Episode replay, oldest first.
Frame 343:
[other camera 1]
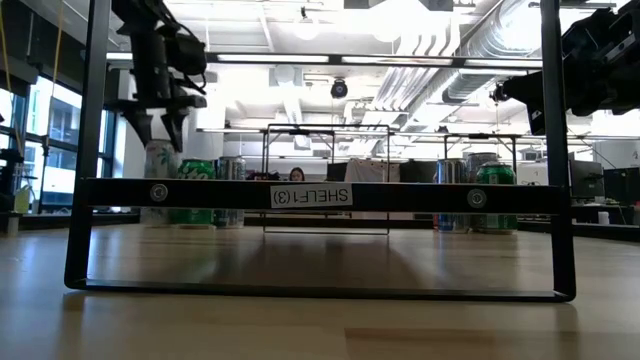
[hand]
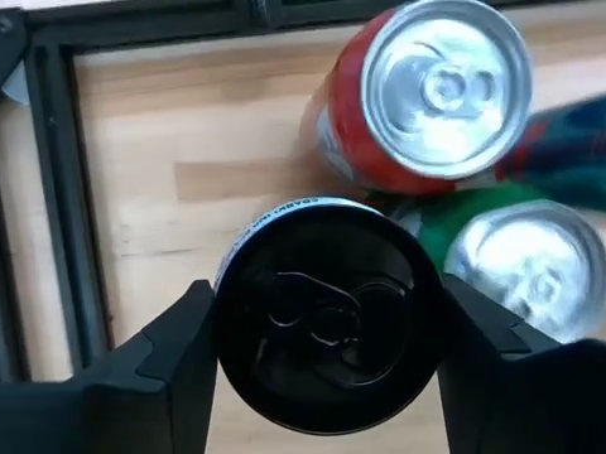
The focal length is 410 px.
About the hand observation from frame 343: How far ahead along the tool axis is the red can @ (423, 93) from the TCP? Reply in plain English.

It's 4.9cm.

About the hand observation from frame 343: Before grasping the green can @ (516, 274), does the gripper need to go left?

no

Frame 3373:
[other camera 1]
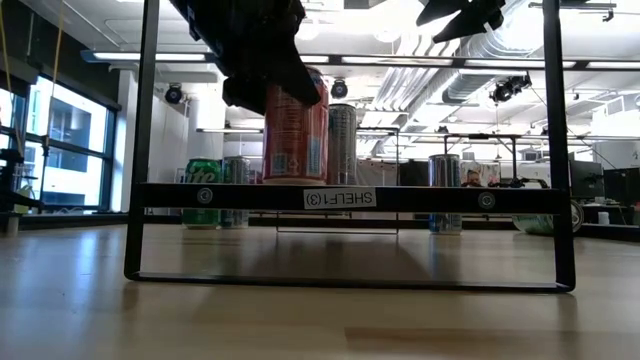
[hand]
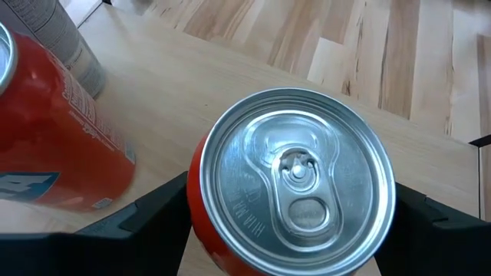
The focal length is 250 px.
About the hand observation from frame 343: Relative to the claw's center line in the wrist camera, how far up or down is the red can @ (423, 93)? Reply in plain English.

Roughly 5.2cm up.

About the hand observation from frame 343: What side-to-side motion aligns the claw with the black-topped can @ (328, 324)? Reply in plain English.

For the black-topped can @ (328, 324): 0.4cm right.

